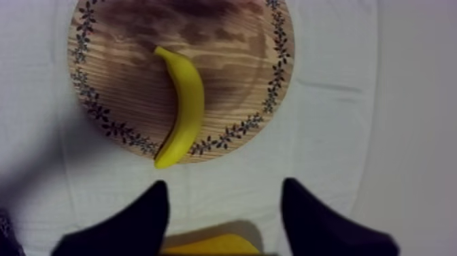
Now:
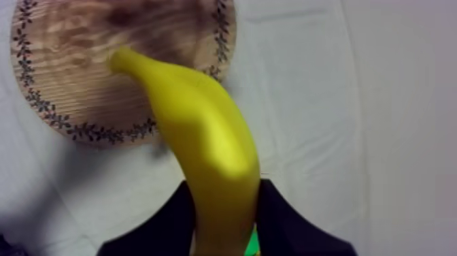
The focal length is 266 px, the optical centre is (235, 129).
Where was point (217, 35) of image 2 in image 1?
[271, 86]
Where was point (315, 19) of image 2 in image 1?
[352, 97]
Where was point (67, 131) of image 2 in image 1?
[103, 125]
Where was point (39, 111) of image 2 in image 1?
[80, 93]
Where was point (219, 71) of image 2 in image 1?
[261, 120]
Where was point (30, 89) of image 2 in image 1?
[79, 68]
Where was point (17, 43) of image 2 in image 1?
[81, 15]
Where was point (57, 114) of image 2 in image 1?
[98, 105]
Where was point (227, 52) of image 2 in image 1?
[274, 105]
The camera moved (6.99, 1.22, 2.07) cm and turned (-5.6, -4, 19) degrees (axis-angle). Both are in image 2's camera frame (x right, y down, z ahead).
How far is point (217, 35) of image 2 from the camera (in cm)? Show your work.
In image 1: (271, 86)
Lens distortion: too large to triangulate
Depth ≈ 32.9 cm
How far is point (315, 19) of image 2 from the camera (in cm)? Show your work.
In image 1: (352, 97)
Lens distortion: too large to triangulate
Depth ≈ 38.8 cm
